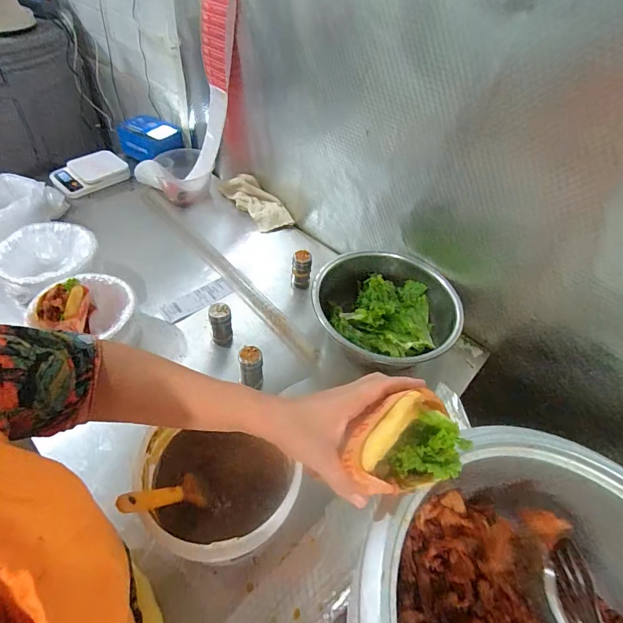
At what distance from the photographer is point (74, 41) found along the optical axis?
1271 mm

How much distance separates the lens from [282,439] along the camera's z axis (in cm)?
35.9

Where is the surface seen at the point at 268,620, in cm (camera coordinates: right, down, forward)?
(-5.5, 37.5, 49.6)

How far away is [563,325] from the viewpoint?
2.349ft

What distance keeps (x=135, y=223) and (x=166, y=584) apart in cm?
83.1

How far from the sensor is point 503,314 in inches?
30.82

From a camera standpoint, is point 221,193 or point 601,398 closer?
point 601,398

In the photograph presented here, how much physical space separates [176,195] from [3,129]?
2.156 feet

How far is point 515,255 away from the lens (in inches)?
28.95

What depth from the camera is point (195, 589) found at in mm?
520

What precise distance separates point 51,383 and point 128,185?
90.1cm

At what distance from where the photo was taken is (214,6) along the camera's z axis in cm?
81.7

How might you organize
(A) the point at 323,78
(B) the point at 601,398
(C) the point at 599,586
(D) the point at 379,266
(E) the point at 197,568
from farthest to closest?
(A) the point at 323,78 → (D) the point at 379,266 → (B) the point at 601,398 → (E) the point at 197,568 → (C) the point at 599,586

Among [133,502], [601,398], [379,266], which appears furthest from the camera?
[379,266]

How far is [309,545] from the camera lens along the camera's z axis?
0.553 meters

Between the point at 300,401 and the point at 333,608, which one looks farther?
the point at 333,608

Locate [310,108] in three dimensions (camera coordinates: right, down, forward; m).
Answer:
(-0.008, -0.728, 1.333)

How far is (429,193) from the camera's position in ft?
2.485

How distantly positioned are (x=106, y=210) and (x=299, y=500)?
2.963 feet

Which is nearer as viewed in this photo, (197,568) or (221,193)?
(197,568)

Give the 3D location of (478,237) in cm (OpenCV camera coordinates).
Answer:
(32.0, -14.6, 75.9)

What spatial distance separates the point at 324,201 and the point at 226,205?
0.324m

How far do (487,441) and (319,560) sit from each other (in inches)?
11.50
